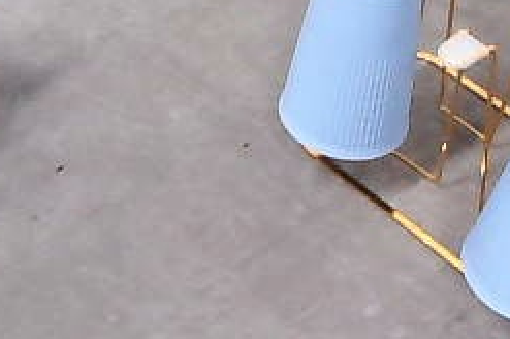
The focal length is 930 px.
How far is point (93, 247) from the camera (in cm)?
56.7
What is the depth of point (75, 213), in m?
0.578
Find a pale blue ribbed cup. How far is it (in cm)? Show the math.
Pixel: (345, 100)
Opposite edges: (297, 39), (414, 53)
Apparent size = sqrt((414 - 297)**2 + (53 - 39)**2) = 118 px
Actual size ~ 6.4 cm
Depth = focal length * actual size / apparent size = 930 * 6.4 / 118 = 50.4 cm
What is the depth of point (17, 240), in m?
0.565
